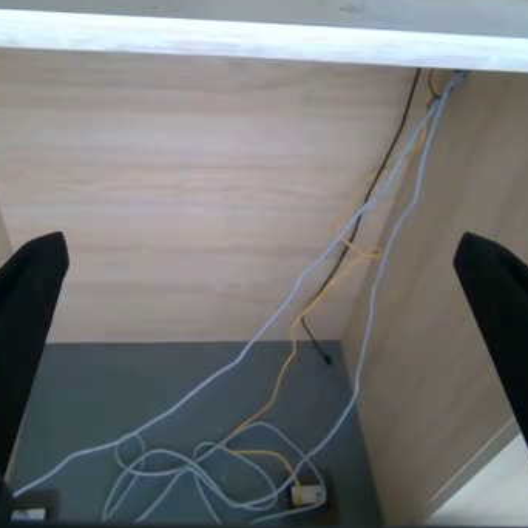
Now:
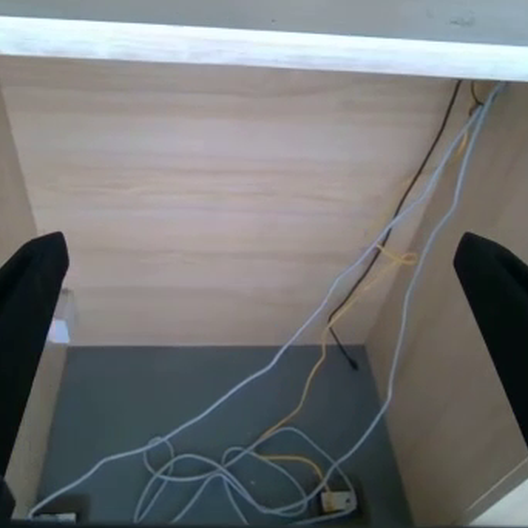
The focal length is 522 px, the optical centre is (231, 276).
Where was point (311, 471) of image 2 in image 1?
[281, 465]
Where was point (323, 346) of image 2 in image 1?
[294, 341]
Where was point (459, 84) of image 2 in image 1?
[417, 75]
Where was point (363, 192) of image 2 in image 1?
[328, 186]
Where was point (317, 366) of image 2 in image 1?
[288, 361]
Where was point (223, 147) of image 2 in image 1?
[185, 142]
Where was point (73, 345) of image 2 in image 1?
[47, 342]
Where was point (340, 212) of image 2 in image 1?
[306, 206]
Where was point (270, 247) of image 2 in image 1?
[239, 242]
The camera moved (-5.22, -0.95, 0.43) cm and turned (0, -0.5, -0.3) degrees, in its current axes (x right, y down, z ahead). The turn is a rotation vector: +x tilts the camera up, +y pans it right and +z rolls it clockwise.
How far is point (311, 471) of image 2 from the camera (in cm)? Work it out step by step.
Match in image 1: (281, 465)
Lens distortion: small
With the camera's turn undone = (281, 465) rotated by (0, 0.5, 0.3) degrees = (285, 465)
Parallax in x = 285 - 311 = -26 px
Pixels from centre = 285 - 231 = 54 px
Depth = (focal length · move right - pixels from centre · move ahead) / parallax = (522 · (-5.22) - 54 · 0.43) / (-26) = (-2724.84 - 23.22) / (-26) = -2748.06 / (-26) = 105.7 cm
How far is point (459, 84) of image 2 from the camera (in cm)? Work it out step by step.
Match in image 1: (417, 75)
Lens distortion: small
With the camera's turn undone = (417, 75) rotated by (0, 0.5, 0.3) degrees = (423, 75)
Parallax in x = 423 - 459 = -36 px
Pixels from centre = 423 - 231 = 192 px
Depth = (focal length · move right - pixels from centre · move ahead) / parallax = (522 · (-5.22) - 192 · 0.43) / (-36) = (-2724.84 - 82.56) / (-36) = -2807.4 / (-36) = 78.0 cm
